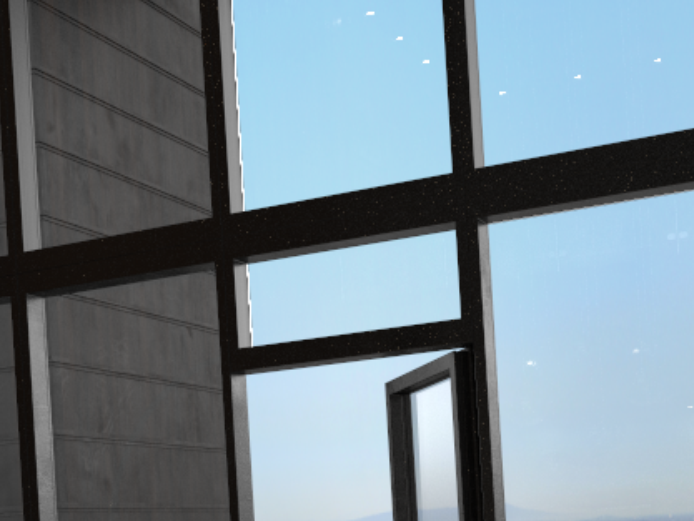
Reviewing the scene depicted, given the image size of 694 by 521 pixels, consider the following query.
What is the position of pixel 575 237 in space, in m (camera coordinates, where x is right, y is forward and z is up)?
(0.71, 4.81, 0.06)

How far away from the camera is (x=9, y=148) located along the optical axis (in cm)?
553

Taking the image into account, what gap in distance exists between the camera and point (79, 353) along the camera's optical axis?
17.8ft

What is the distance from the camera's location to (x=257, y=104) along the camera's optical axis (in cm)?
530

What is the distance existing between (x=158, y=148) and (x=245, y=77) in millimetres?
402

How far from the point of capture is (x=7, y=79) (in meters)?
5.58

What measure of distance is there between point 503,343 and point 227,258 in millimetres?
998

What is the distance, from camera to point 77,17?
5.63m

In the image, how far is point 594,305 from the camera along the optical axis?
15.6 feet

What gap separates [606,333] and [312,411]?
19.0m

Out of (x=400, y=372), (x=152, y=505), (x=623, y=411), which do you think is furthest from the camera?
(x=400, y=372)

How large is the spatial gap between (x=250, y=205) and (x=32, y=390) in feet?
3.45

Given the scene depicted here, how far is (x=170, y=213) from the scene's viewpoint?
5.36 m

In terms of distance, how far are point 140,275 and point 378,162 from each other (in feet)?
3.03

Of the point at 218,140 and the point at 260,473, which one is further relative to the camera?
the point at 260,473

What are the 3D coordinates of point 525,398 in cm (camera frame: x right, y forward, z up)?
(57, 478, -44)

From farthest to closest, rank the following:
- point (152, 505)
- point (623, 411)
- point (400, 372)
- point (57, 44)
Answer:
point (400, 372) > point (57, 44) > point (152, 505) > point (623, 411)

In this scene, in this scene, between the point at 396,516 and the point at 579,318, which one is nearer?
the point at 579,318

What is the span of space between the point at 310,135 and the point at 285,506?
61.1 ft

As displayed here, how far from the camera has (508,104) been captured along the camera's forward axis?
4964 mm

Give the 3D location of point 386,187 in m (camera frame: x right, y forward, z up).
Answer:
(0.12, 4.95, 0.23)

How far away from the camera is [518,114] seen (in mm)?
4947

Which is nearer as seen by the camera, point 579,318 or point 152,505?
point 579,318
